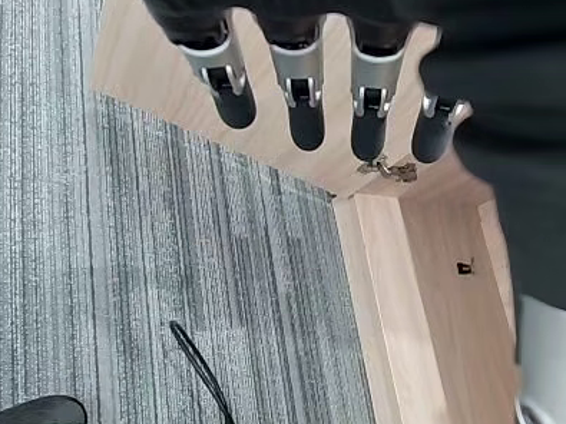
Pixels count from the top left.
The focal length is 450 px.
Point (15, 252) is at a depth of 0.57m.
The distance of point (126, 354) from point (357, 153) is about 0.48m.
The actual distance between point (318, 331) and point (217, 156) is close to 0.33m.
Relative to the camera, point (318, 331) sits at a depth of 0.72m.
